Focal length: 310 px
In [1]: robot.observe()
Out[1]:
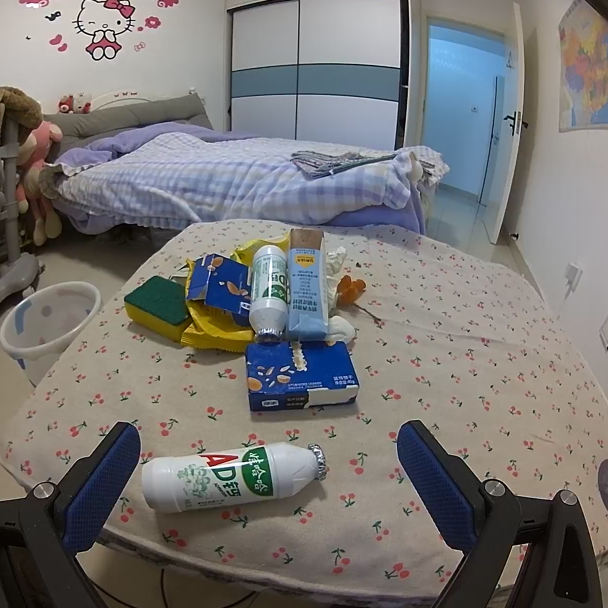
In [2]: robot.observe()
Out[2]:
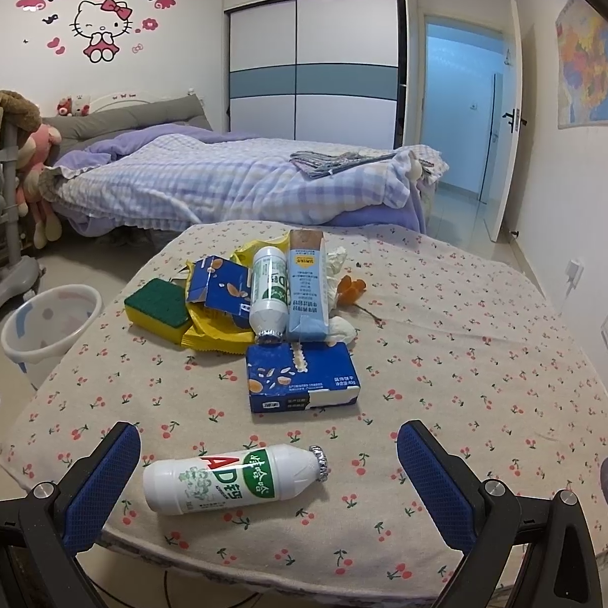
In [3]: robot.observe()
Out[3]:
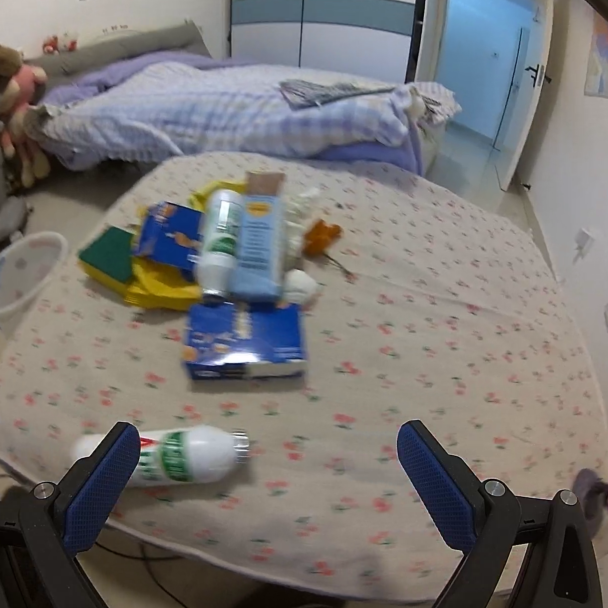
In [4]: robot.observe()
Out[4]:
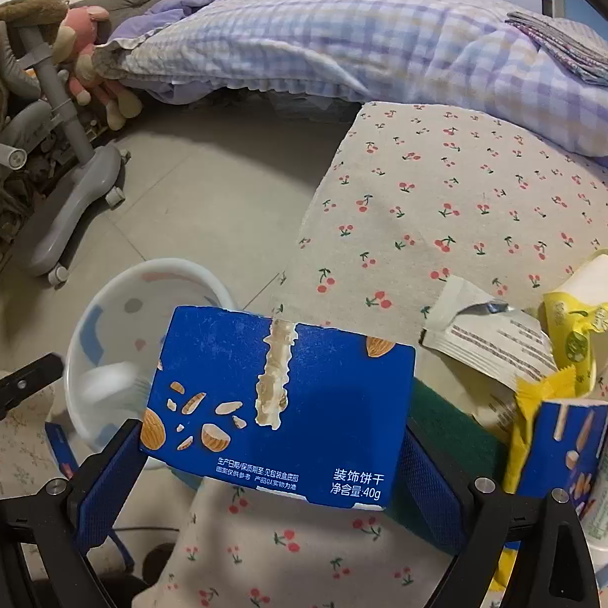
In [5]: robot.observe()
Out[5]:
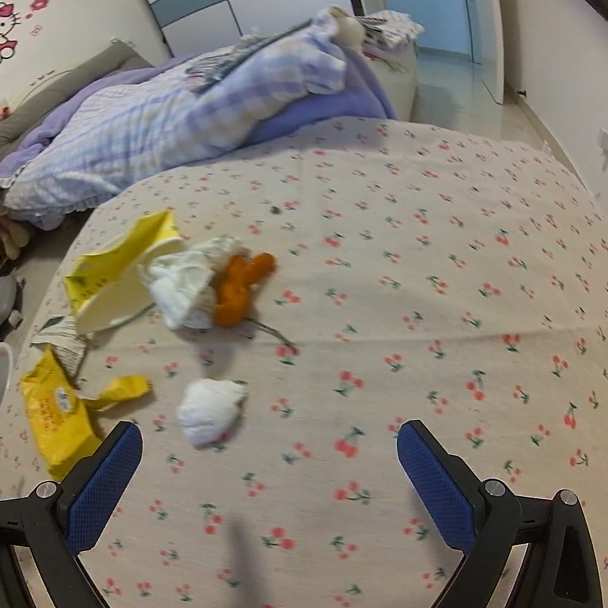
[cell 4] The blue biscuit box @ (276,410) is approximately 54 millimeters in width.
